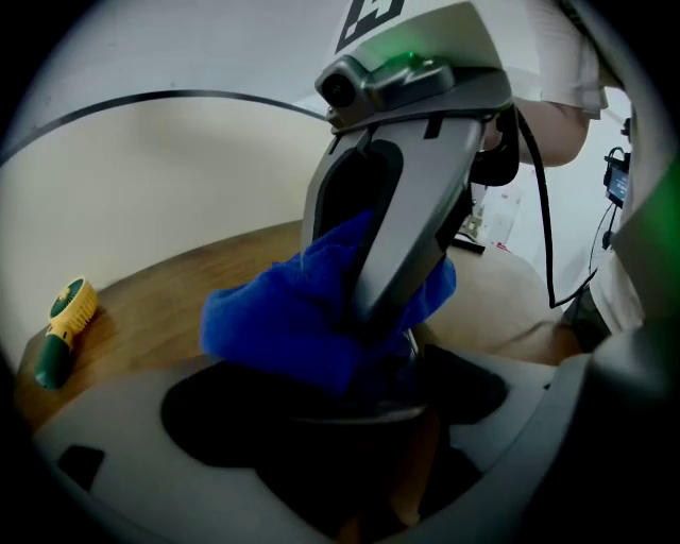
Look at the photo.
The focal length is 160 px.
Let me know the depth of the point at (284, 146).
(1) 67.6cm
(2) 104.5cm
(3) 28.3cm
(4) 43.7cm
3
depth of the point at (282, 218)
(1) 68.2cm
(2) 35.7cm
2
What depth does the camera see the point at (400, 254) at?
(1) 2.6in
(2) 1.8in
1
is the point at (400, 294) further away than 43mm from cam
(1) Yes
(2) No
1
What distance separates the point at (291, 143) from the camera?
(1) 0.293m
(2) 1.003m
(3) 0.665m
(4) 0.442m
1
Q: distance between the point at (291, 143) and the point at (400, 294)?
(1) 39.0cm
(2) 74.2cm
1
